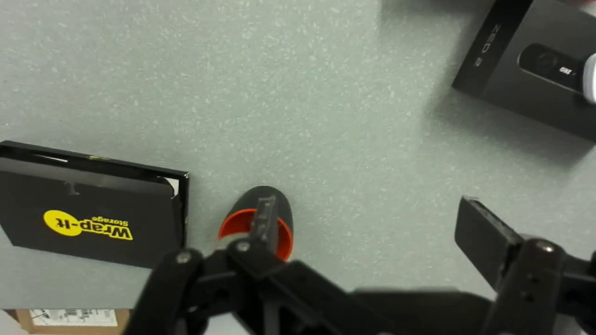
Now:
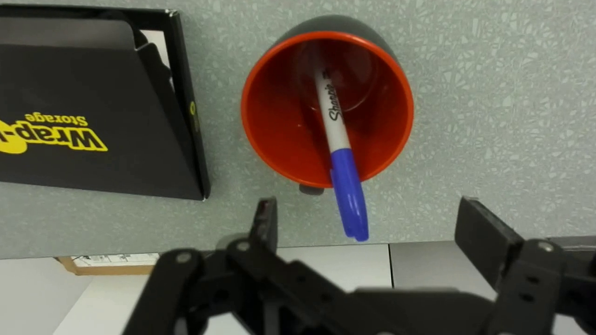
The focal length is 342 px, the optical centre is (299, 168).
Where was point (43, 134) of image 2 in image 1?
[96, 227]
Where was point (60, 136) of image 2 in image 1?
[107, 229]
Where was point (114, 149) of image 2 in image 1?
[137, 239]
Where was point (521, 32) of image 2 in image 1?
[351, 204]
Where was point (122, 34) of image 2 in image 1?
[166, 191]
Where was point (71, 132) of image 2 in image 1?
[115, 228]
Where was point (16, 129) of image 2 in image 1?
[81, 223]
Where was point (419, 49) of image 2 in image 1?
[307, 205]
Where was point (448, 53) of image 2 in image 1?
[320, 208]
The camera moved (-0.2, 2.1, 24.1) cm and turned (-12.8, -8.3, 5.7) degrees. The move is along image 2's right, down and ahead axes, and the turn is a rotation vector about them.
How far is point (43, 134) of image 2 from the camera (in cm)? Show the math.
Same point in image 1: (96, 227)
Lens distortion: small
With the camera's turn undone = (96, 227) rotated by (12.8, 8.3, -5.7) degrees = (164, 164)
Shift in x = 164 − 43 = 121 px
Pixels from centre = 164 − 299 = -135 px
Depth = (focal length × move right − pixels from centre × move ahead) ÷ shift = (342 × (-0.2) − (-135) × 24.1) ÷ 121 = (-68.4 − (-3253.5)) ÷ 121 = 3185.1 ÷ 121 = 26.3 cm
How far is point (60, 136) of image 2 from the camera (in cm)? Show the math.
Same point in image 1: (107, 229)
Lens distortion: small
With the camera's turn undone = (107, 229) rotated by (12.8, 8.3, -5.7) degrees = (173, 165)
Shift in x = 173 − 60 = 113 px
Pixels from centre = 173 − 299 = -126 px
Depth = (focal length × move right − pixels from centre × move ahead) ÷ shift = (342 × (-0.2) − (-126) × 24.1) ÷ 113 = (-68.4 − (-3036.6)) ÷ 113 = 2968.2 ÷ 113 = 26.3 cm
